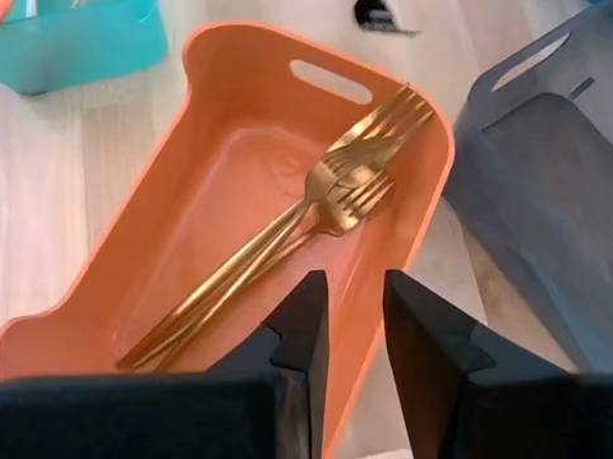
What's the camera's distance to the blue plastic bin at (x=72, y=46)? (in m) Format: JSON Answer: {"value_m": 0.246}
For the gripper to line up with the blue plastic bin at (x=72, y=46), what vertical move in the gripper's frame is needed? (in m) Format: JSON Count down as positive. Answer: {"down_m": -0.071}
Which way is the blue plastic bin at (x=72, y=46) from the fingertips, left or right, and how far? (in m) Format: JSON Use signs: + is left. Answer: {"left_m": 0.155}
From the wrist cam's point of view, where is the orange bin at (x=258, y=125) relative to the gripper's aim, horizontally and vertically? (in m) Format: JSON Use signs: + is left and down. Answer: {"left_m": 0.047, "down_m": -0.023}
